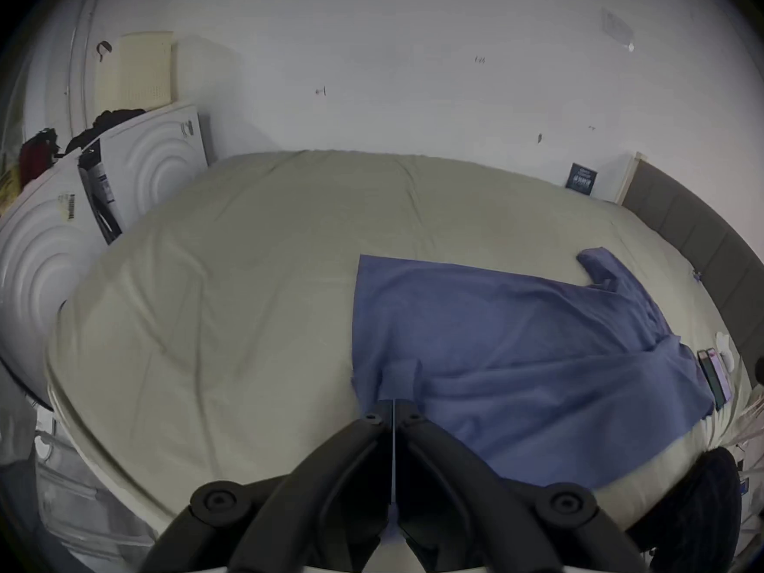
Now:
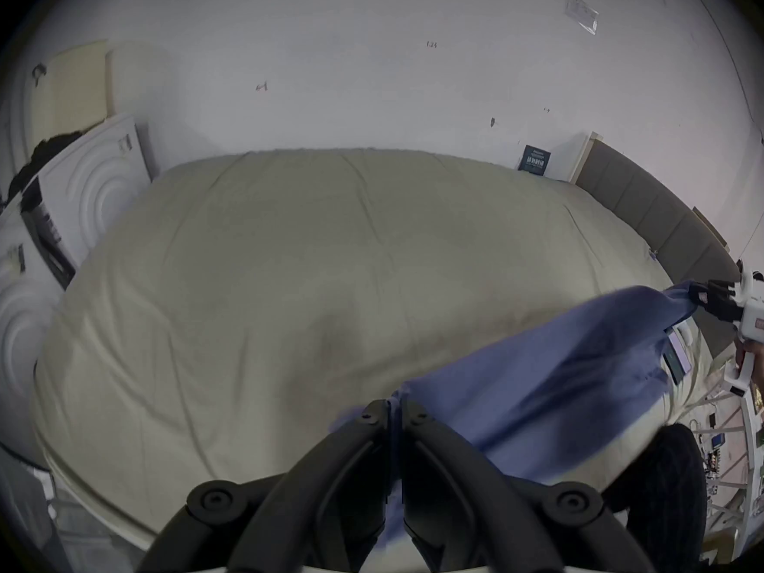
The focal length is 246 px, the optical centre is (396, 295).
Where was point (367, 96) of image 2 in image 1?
[418, 106]
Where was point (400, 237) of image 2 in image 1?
[441, 227]
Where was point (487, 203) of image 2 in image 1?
[531, 210]
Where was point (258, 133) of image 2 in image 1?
[314, 133]
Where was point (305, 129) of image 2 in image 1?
[359, 133]
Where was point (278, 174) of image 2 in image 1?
[329, 167]
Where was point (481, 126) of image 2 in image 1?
[527, 141]
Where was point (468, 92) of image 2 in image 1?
[516, 107]
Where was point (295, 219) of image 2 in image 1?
[341, 203]
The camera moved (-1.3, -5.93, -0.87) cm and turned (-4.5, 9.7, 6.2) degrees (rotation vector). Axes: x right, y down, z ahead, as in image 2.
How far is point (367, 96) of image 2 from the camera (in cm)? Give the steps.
In image 1: (418, 106)
Lens distortion: too large to triangulate
Depth by eye ≈ 76.7 cm
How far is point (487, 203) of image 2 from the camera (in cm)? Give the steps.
In image 1: (531, 210)
Lens distortion: too large to triangulate
Depth by eye ≈ 60.6 cm
